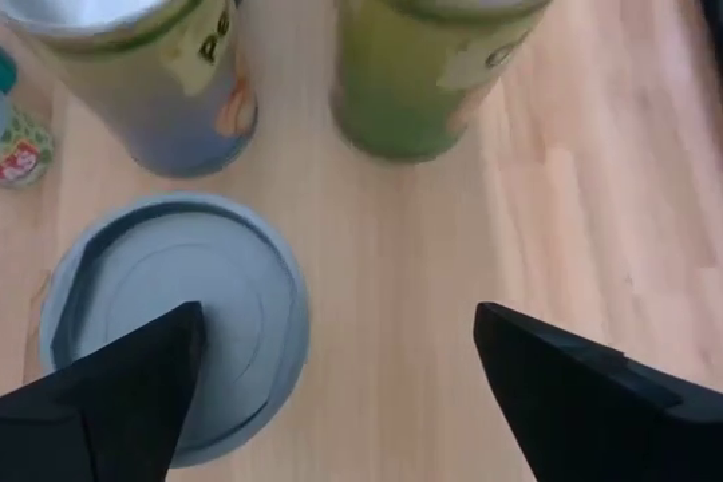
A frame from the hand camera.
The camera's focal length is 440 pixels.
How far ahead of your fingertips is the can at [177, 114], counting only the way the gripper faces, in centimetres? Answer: Around 6.2 cm forward.
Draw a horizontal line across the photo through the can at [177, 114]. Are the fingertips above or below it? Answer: The fingertips appear below the can at [177, 114] in the photo.
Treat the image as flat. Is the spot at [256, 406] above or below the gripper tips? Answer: In the image, the spot at [256, 406] is below the gripper tips.
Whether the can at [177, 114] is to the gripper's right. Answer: nope
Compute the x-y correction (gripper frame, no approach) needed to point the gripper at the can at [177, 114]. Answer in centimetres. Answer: It's 5.5 cm left and 4.5 cm up.
